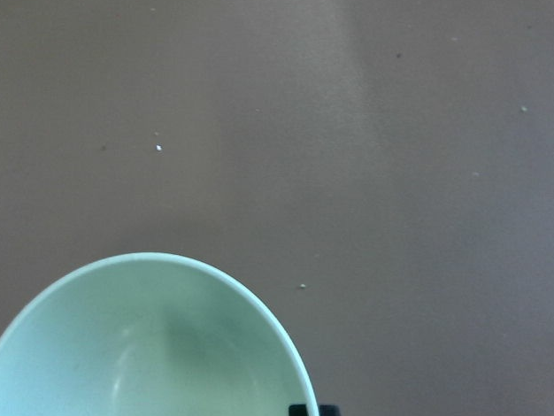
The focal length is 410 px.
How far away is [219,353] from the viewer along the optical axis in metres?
0.199

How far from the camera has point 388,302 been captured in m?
0.197

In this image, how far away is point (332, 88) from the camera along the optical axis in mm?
231

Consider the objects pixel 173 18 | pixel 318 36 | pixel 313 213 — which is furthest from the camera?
pixel 173 18

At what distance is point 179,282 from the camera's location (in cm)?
19.2

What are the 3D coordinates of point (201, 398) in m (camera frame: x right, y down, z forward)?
(-0.036, 0.090, 0.195)

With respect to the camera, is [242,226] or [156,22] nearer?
[242,226]

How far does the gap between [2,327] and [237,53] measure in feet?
0.695

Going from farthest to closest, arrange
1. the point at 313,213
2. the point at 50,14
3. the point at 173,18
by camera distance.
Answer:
1. the point at 50,14
2. the point at 173,18
3. the point at 313,213

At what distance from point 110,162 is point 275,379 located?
0.158 meters

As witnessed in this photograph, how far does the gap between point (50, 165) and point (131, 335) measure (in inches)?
5.14

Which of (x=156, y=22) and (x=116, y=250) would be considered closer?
(x=116, y=250)

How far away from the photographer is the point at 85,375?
182 millimetres

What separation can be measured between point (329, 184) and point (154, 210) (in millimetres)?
101

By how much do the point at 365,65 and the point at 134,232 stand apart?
0.161m

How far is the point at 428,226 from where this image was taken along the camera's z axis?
0.662 ft

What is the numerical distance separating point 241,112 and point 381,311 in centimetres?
13.4

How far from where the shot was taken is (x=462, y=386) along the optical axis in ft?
0.598

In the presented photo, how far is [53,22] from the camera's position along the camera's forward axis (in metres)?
0.287

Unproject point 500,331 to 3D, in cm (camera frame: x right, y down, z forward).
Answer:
(10.1, 5.6, 18.4)

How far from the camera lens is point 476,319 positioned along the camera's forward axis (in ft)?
0.615

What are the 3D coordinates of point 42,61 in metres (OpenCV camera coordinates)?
(-0.160, -0.100, 0.279)
